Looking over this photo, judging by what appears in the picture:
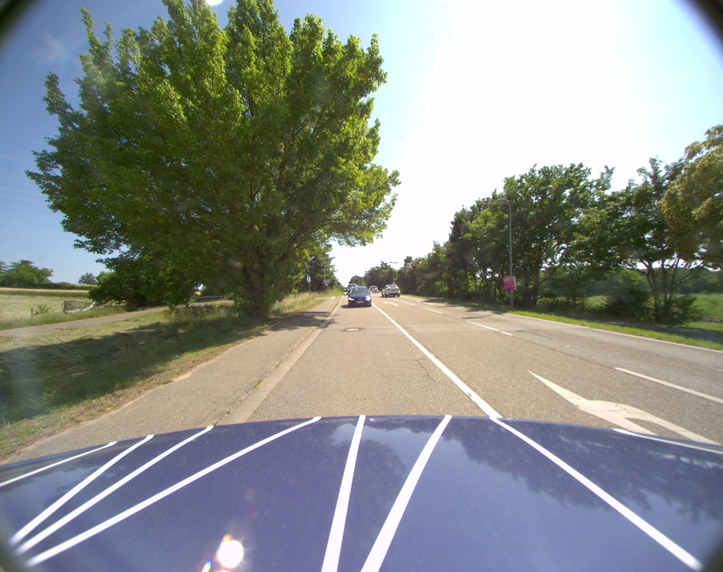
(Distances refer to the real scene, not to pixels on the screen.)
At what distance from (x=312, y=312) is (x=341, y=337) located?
26.4ft

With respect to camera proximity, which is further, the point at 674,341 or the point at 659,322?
the point at 659,322

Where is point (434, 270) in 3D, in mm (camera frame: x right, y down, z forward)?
(12560, -3170, 44320)

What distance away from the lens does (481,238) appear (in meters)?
21.0

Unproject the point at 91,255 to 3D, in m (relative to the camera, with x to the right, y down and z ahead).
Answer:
(-10.33, -1.25, 9.65)

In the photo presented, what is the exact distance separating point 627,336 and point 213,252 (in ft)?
45.6

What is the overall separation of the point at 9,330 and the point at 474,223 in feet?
121

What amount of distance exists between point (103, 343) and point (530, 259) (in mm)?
30535

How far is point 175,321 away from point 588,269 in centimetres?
3024

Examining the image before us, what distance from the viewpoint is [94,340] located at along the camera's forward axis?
1421cm

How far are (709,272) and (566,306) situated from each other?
7.73m

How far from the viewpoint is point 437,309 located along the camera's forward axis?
1692 centimetres

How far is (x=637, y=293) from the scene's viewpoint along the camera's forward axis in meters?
12.5

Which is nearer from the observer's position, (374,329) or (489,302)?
(374,329)

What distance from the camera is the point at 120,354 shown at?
1124 cm

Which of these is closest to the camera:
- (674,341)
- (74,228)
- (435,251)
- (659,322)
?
(674,341)

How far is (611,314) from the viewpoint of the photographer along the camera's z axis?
13.6 metres

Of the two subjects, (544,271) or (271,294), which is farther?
(544,271)

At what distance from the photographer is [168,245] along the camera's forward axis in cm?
761

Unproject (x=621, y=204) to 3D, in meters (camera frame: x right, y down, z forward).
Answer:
(12.60, -4.07, 12.37)

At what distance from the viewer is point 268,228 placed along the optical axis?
416 inches

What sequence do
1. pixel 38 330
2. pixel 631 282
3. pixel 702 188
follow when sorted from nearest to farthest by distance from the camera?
pixel 702 188, pixel 631 282, pixel 38 330

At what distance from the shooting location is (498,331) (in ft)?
28.5
